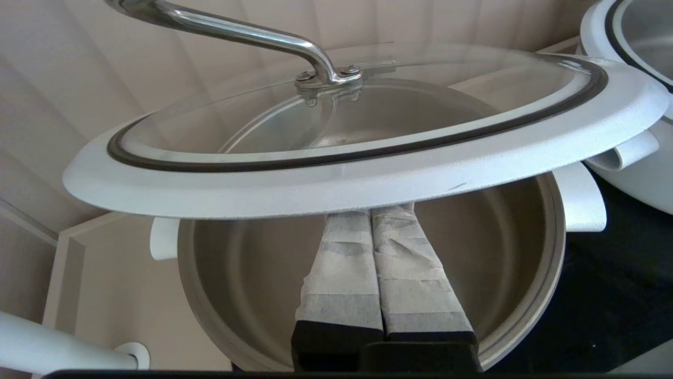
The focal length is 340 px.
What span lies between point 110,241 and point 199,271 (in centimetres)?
25.7

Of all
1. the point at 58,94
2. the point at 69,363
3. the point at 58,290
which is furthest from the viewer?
the point at 58,290

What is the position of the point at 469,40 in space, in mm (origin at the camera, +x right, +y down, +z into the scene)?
(194, -223, 497)

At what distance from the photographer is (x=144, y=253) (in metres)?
0.44

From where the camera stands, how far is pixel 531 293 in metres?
0.23

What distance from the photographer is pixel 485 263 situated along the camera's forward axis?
1.083 ft

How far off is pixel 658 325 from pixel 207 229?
42.2 cm

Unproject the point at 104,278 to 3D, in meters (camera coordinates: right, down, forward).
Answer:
(-0.294, 0.108, 0.429)

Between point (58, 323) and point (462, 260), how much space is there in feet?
1.48

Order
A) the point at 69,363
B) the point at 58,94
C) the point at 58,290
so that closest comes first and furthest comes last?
the point at 69,363
the point at 58,94
the point at 58,290

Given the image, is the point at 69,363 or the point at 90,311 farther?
the point at 90,311

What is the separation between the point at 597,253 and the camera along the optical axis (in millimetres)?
346

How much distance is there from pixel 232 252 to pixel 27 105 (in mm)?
255

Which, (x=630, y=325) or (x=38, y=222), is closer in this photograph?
(x=630, y=325)

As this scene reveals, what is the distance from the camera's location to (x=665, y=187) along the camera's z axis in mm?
334

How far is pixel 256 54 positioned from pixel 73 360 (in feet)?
1.14

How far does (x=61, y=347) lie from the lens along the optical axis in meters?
0.27

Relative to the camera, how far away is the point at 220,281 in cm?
32.5

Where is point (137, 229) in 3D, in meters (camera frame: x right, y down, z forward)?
(-0.272, 0.049, 0.463)

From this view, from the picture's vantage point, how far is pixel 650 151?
1.035ft

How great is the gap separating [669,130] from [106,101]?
1.829ft

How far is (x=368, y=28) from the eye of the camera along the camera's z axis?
1.407 feet
